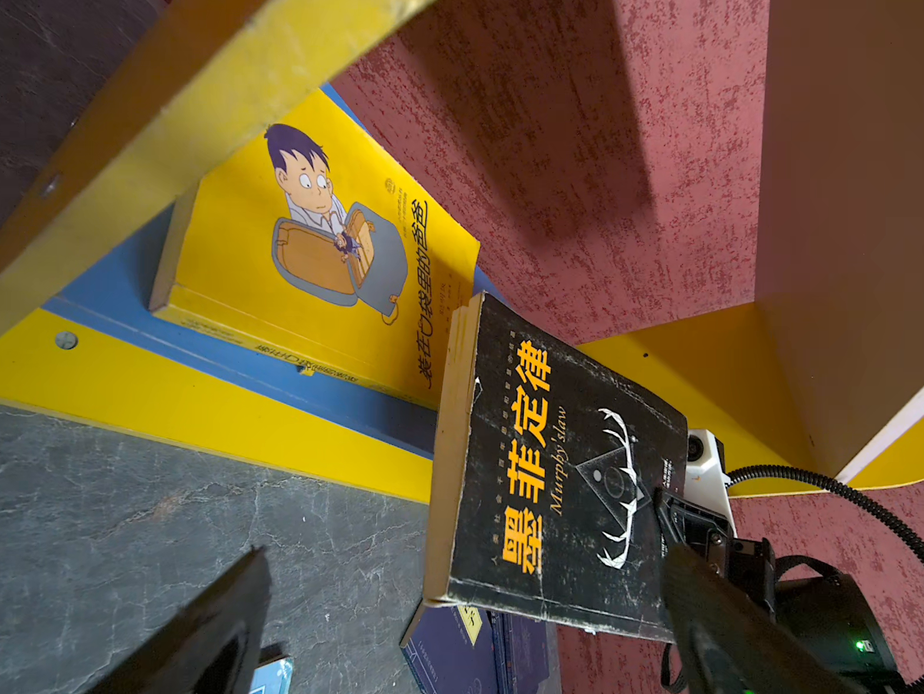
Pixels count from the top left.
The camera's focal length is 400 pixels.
Q1. Suppose the yellow cartoon-cover book at (319, 261) gets towed away from the black book at (559, 443). Which side of the yellow cartoon-cover book at (319, 261) is at the back, left or right?
A1. right

Q2. Which direction, left or right, in the camera's frame, would you tell someone to slide the gripper so it sits level with the black book at (559, 443) side to side?
A2. right

Q3. For an observer way out past the yellow cartoon-cover book at (319, 261) and the navy book at (445, 644), facing the camera, which would be the foreground object, the navy book at (445, 644) or the yellow cartoon-cover book at (319, 261)?
A3. the navy book

Q4. Does `assert z(the black book at (559, 443)) >= z(the navy book at (445, 644))` pass, with z the distance along the camera's optical axis?
A4. no

